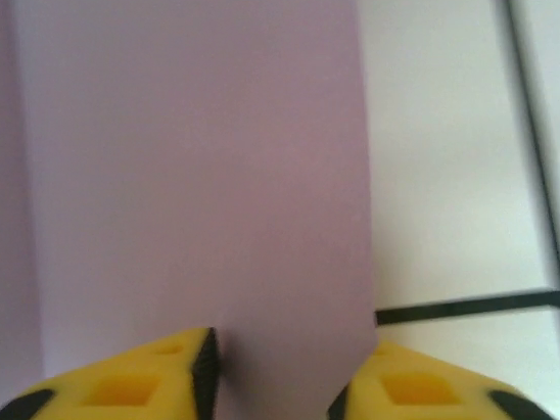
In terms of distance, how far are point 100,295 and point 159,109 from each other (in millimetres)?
53

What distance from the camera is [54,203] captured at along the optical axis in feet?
0.37

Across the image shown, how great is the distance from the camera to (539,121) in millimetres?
90

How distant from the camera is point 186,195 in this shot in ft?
0.33

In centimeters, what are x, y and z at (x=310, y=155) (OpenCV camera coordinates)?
(0.7, -1.3, 9.4)

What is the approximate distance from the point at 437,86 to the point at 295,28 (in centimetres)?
3.6

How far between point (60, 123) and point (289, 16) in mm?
70

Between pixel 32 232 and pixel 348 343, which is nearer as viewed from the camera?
pixel 348 343

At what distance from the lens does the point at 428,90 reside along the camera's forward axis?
93 mm

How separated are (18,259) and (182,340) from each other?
0.207ft

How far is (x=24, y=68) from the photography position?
113mm

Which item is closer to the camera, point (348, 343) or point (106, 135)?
point (348, 343)

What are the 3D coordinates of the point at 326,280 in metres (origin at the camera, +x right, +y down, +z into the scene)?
(0.011, 0.016, 0.093)

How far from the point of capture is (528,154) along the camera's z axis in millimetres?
90

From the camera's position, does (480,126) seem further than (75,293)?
No

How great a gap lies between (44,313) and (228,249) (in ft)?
0.20

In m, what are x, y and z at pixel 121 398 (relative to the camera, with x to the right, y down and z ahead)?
(-0.029, 0.034, 0.072)

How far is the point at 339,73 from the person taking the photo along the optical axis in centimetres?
9.4

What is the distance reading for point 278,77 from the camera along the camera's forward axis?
9.5 cm

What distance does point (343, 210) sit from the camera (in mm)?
94
